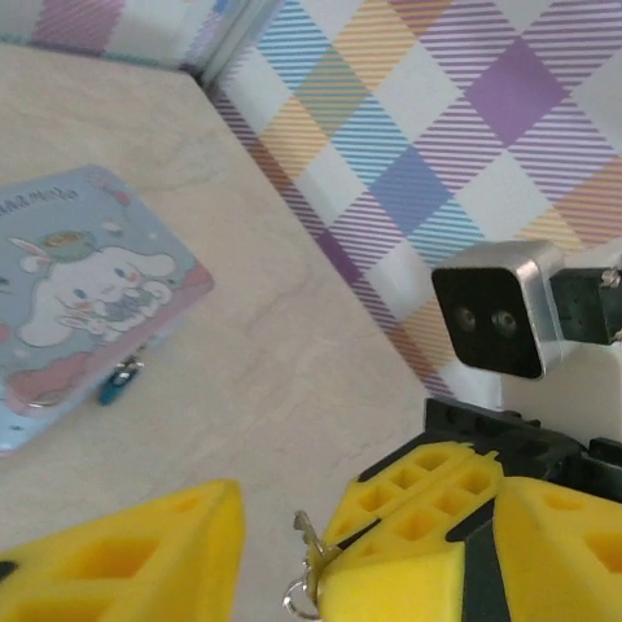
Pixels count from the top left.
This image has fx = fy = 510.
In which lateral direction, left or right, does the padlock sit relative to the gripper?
Left.
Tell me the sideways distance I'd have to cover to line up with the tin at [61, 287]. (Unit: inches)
7.2 inches to the left.
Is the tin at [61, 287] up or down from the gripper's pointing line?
Down.
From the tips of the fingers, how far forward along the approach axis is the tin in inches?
About 8.4 inches.
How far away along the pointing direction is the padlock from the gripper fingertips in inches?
About 8.8 inches.
